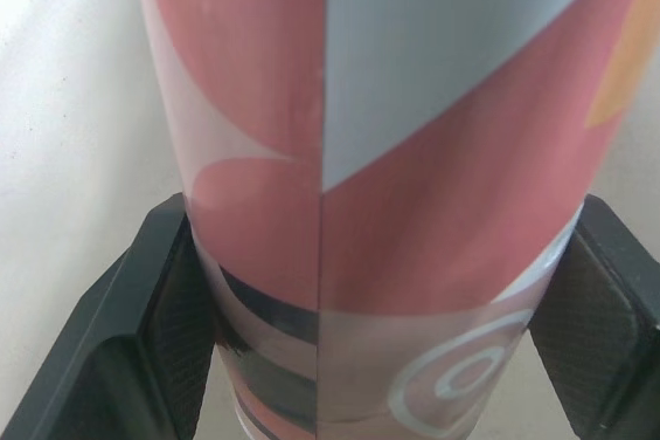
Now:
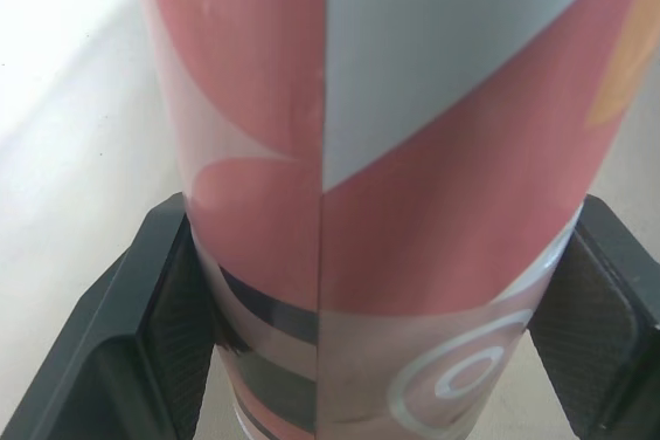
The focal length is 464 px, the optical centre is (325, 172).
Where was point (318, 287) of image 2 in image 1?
moved
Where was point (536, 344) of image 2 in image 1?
on the gripper
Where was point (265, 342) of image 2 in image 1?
on the gripper
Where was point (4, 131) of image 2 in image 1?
out of view
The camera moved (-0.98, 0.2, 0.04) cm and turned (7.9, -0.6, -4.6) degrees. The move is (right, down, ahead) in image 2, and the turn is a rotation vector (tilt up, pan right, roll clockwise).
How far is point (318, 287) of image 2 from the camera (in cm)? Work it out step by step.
Same point in image 1: it moved, so can't triangulate
Depth ≈ 5.5 cm
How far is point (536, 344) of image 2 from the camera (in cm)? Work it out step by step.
Same point in image 1: it moves with the camera, so can't triangulate
Depth ≈ 7.7 cm
